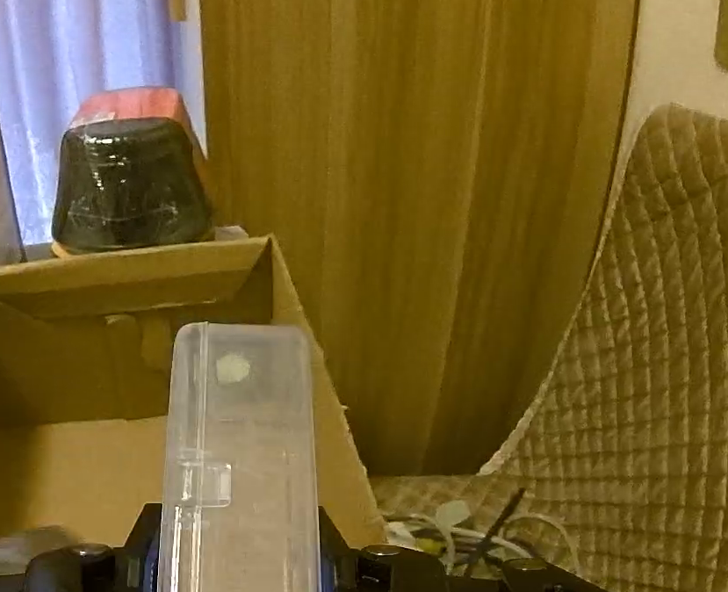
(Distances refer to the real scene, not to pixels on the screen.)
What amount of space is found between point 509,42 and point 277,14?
0.25 m

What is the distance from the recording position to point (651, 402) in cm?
63.4

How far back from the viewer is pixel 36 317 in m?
0.37

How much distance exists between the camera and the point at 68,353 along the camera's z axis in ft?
1.27

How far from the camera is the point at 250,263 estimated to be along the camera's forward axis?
39.2 cm

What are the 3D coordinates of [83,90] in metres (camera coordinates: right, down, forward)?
(-0.577, -0.456, 1.272)

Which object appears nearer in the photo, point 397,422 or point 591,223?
point 591,223

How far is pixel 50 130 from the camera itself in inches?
50.99

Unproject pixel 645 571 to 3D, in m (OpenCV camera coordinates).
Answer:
(0.304, 0.269, 0.596)

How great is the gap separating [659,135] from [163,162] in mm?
487

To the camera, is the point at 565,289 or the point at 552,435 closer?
the point at 552,435

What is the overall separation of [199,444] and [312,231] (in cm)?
62.5

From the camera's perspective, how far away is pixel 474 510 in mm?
777

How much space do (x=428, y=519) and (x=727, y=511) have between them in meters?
0.36

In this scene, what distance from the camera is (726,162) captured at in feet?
1.78

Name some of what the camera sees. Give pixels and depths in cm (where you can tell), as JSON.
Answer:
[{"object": "clear plastic case", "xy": [235, 504]}, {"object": "quilted chair", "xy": [718, 390], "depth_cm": 54.3}]

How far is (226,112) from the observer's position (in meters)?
0.63

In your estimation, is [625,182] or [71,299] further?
[625,182]
